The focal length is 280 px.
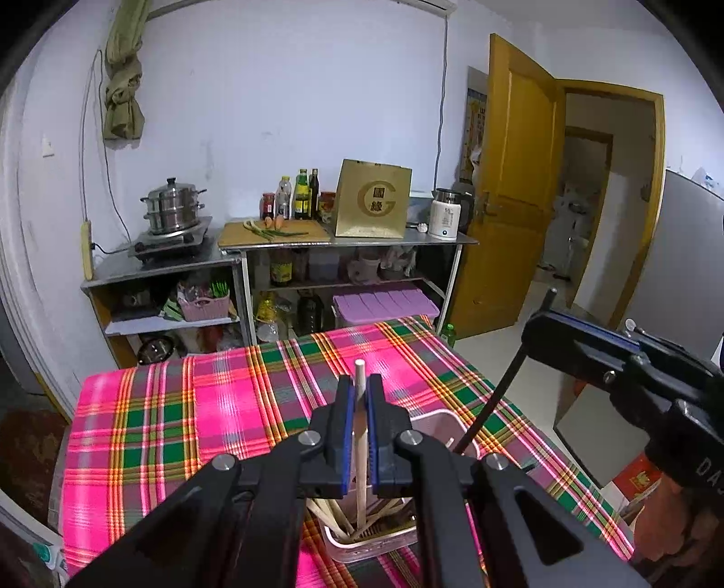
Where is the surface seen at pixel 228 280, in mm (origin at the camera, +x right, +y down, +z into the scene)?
(-524, -123, 1040)

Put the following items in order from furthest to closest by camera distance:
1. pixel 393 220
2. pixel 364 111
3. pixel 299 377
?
pixel 364 111
pixel 393 220
pixel 299 377

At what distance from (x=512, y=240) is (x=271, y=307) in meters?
1.493

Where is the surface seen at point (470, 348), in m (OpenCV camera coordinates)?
(0.734, 0.251, 1.711)

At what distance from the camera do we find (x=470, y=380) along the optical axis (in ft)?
1.590

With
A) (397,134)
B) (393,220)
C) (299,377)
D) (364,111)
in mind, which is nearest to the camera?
(299,377)

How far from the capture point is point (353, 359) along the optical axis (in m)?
0.522

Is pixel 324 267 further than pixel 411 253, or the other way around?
pixel 411 253

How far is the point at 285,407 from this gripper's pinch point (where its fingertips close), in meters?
0.320

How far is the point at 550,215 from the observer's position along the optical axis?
157.0 cm

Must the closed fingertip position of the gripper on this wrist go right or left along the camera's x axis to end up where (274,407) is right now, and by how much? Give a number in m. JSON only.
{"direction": "left", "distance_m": 0.130}

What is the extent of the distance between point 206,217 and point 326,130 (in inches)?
29.36

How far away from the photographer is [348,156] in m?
1.317

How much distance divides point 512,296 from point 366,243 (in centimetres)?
133.5

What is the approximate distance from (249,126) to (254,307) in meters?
0.939

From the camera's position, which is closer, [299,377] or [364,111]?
[299,377]

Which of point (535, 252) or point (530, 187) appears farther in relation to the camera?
point (535, 252)

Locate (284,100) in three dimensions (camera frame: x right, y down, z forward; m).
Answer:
(-0.364, -1.039, 1.050)

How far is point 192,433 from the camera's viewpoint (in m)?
0.331

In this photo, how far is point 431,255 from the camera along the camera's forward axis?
1.618m

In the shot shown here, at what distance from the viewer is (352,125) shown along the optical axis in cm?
122.9

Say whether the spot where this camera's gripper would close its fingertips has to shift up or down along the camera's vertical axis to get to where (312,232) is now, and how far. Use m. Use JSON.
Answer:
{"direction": "up", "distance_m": 0.359}

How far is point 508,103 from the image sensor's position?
39.79 inches

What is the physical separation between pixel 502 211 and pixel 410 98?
841 millimetres

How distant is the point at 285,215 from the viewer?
1.330m

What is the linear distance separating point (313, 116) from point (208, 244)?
821 mm

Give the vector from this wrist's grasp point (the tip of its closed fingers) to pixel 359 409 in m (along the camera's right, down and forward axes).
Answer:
(0.001, 0.008, -0.014)
